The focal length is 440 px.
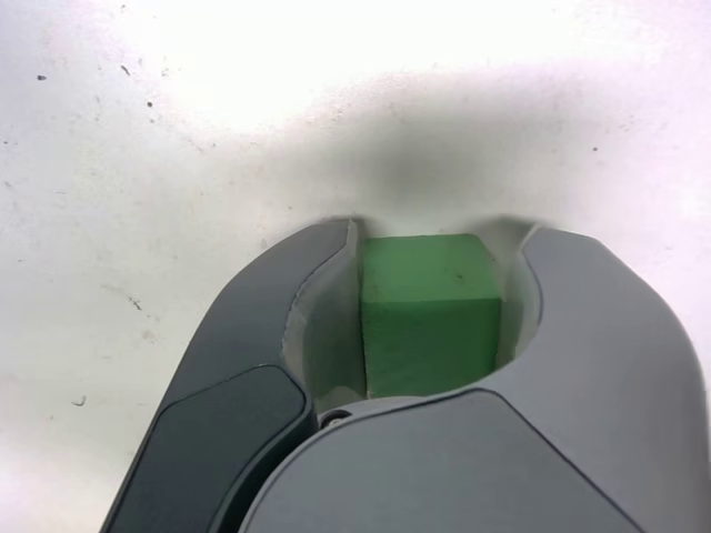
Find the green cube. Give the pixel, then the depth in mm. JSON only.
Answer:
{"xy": [431, 322], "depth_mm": 118}

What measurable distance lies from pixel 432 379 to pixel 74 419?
0.193 m

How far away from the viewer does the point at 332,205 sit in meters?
0.150

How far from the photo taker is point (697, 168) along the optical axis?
5.35 inches

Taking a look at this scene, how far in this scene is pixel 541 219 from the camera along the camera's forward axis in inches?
5.81

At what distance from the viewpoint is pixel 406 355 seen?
0.124m

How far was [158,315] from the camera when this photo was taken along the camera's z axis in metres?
0.180

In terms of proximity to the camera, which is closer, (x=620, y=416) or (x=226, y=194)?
(x=620, y=416)

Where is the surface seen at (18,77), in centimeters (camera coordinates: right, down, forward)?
(-10.4, -5.9, 13.4)

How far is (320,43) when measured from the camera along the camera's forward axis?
0.408 ft

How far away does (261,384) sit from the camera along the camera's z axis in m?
0.074

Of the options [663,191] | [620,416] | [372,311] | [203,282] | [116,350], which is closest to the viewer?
[620,416]

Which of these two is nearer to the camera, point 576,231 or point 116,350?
point 576,231

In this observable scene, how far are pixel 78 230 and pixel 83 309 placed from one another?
38 mm

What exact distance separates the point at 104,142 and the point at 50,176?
0.026 metres

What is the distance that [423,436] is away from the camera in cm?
5.8

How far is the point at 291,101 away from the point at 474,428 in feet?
0.361

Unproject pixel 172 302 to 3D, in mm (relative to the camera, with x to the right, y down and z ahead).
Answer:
(-73, 14, 176)
